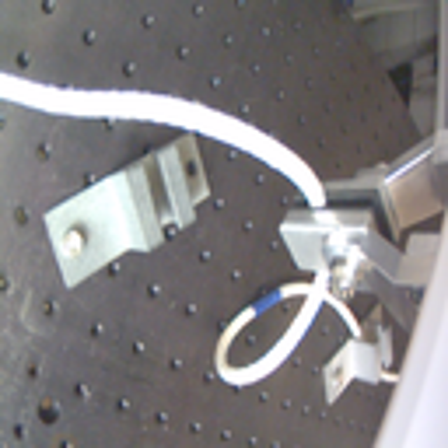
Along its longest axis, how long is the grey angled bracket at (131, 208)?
Roughly 3.5 in.
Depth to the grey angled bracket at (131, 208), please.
Roughly 6.4 in.
